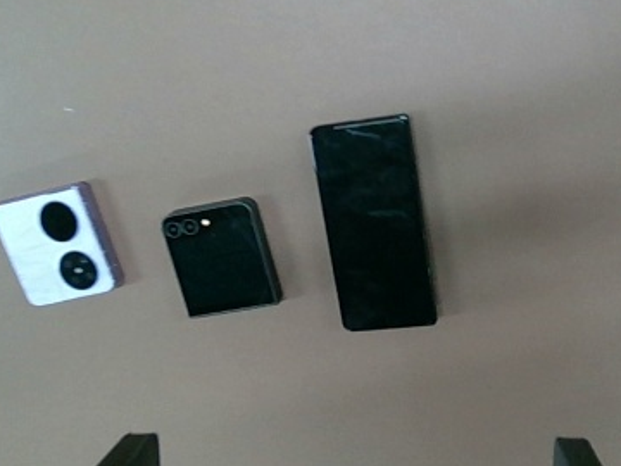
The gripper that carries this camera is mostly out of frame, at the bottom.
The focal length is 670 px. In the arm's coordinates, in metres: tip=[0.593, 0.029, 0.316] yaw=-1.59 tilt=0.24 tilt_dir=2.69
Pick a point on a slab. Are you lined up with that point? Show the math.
Slab: pixel (376, 221)
Where the gripper would land: (431, 151)
Gap right in the picture ~ -0.038 m
Gap up in the picture ~ -0.046 m
Picture right, in the arm's axes = (cos(yaw), sin(yaw)) = (cos(-1.59), sin(-1.59)) = (-0.019, -1.000)
Picture up, in the arm's axes = (-sin(yaw), cos(yaw)) = (1.000, -0.019)
Move = gap right * picture right + gap up * picture up = -0.038 * (-0.019, -1.000) + (-0.046) * (1.000, -0.019) = (-0.045, 0.039) m
Target = tip + move = (0.593, 0.029) + (-0.045, 0.039) = (0.548, 0.068) m
Length of the move = sqrt((-0.045)**2 + 0.039**2) = 0.060 m
Lined up (within 0.02 m)? 0.060 >= 0.02, so no
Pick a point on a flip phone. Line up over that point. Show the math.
Flip phone: pixel (219, 259)
Where the gripper would land: (431, 151)
Gap right in the picture ~ -0.156 m
Gap up in the picture ~ -0.078 m
Picture right, in the arm's axes = (cos(yaw), sin(yaw)) = (cos(-1.59), sin(-1.59)) = (-0.019, -1.000)
Picture up, in the arm's axes = (-sin(yaw), cos(yaw)) = (1.000, -0.019)
Move = gap right * picture right + gap up * picture up = -0.156 * (-0.019, -1.000) + (-0.078) * (1.000, -0.019) = (-0.075, 0.157) m
Target = tip + move = (0.593, 0.029) + (-0.075, 0.157) = (0.518, 0.186) m
Length of the move = sqrt((-0.075)**2 + 0.157**2) = 0.174 m
Lined up before the move (within 0.02 m)? 0.174 >= 0.02, so no
